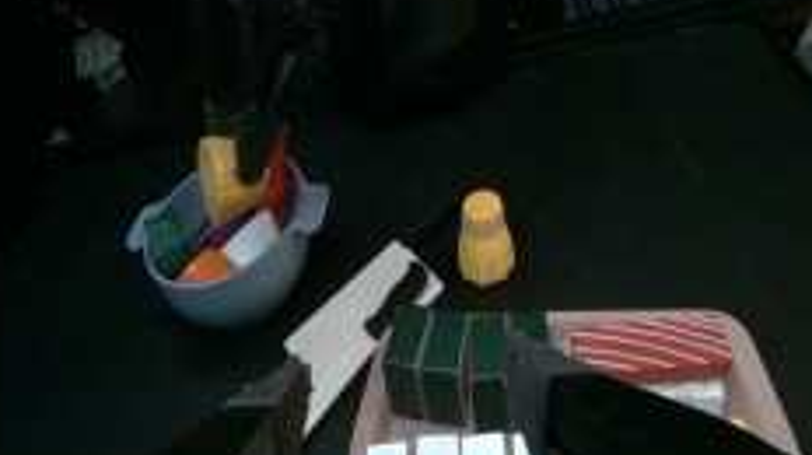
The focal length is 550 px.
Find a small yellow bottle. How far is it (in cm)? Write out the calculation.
Location: (484, 236)
Endpoints: (460, 238), (512, 238)
Size in the image = 512 - 460 = 52 px
True size ≈ 3.6 cm
Depth = focal length × true size / size in the image = 550 × 3.6 / 52 = 38.1 cm
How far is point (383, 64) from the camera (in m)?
0.541
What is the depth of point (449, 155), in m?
0.482
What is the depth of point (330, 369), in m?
0.367
